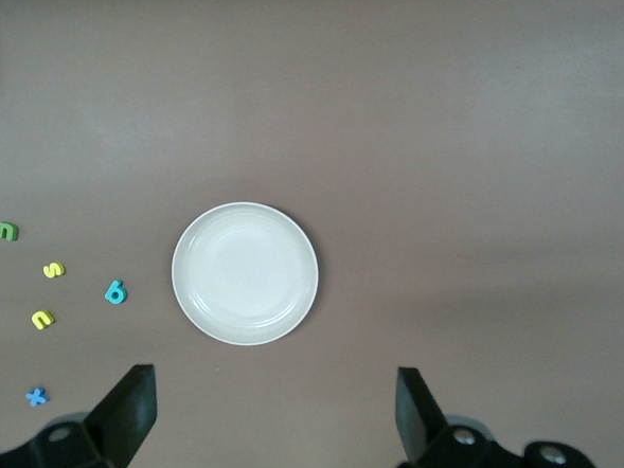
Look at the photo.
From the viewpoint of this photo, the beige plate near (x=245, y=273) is 572 mm away.
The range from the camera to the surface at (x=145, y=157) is 556 mm.
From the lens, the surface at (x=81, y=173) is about 562 mm away.
